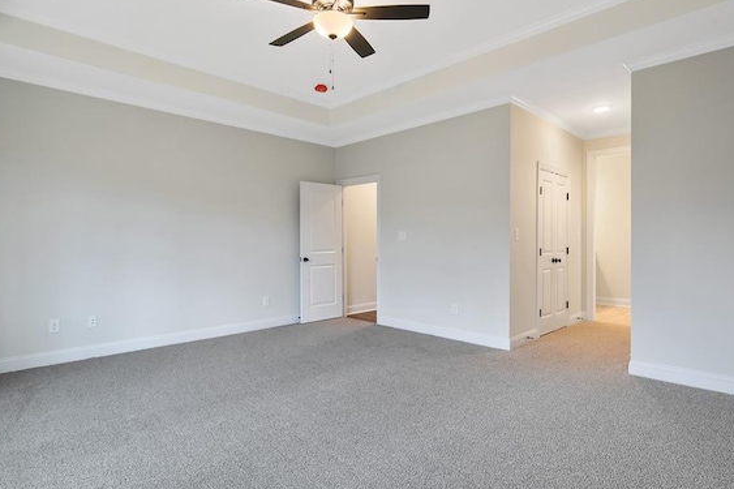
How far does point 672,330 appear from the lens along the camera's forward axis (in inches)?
130

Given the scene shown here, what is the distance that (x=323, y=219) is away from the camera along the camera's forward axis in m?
5.89

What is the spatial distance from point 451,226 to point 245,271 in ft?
8.65

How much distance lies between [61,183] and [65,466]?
282cm

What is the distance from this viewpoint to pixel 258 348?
4326 mm

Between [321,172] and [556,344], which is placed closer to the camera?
[556,344]

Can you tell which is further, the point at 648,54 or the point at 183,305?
the point at 183,305

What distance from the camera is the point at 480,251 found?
4.47 metres

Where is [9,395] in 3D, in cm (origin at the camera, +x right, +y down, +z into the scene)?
(-269, 114, 299)

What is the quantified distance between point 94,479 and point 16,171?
10.0 feet

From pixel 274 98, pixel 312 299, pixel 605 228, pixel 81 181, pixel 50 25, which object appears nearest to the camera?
pixel 50 25

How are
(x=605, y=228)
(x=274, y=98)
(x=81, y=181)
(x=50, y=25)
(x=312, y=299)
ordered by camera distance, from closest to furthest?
(x=50, y=25)
(x=81, y=181)
(x=274, y=98)
(x=312, y=299)
(x=605, y=228)

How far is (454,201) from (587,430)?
2814 millimetres

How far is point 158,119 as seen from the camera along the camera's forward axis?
4428mm

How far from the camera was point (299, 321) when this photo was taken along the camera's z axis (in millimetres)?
5661

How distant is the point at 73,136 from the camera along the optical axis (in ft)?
12.8

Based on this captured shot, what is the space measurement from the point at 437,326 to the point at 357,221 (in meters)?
2.43

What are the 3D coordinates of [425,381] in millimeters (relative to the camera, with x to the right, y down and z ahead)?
(485, 1133, 3325)

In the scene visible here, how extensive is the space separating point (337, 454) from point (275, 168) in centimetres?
409

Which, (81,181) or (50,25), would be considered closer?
(50,25)

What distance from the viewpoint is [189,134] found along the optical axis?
4.66m

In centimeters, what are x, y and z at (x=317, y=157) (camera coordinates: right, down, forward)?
(-74, -130, 601)

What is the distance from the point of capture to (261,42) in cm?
358
